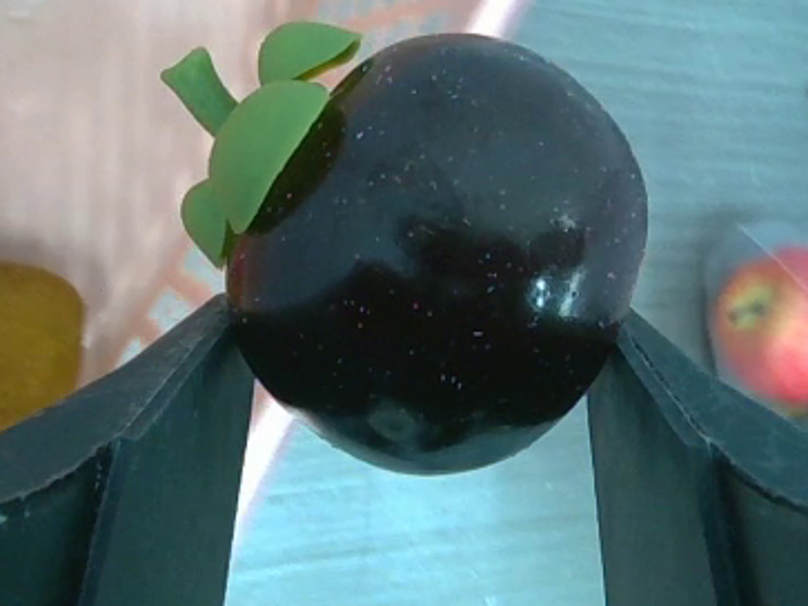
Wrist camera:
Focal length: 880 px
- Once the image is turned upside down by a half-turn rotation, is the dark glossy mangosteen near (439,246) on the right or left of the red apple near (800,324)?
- Right.
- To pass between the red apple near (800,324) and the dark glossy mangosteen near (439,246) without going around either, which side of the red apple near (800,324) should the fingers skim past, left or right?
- Left.
